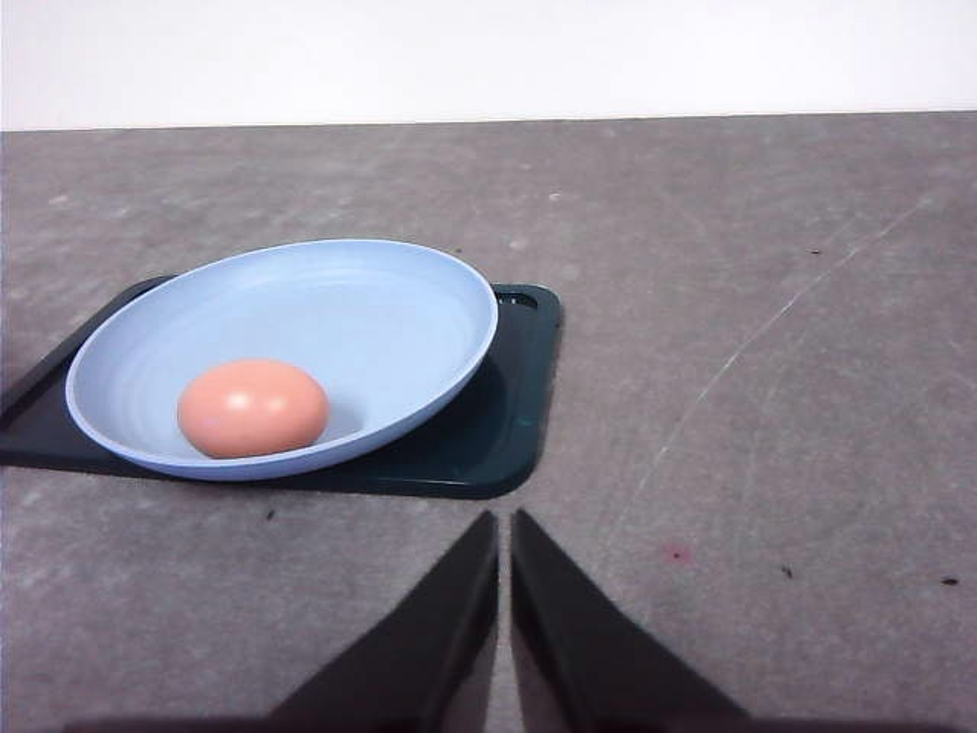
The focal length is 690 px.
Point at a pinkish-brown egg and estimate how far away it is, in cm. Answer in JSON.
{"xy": [249, 405], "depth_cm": 27.2}
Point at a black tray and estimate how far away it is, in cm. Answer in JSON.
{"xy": [477, 449], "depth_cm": 29.8}
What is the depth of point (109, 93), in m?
0.749
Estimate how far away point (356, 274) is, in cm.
41.1
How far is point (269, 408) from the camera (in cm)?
27.3
